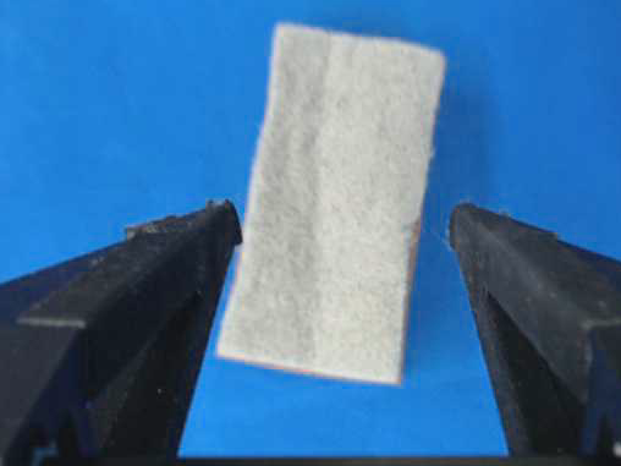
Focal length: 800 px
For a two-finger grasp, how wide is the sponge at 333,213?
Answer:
Around 53 millimetres.
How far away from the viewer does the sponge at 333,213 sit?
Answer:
Around 248 millimetres.
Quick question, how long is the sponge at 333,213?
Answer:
Around 107 millimetres.
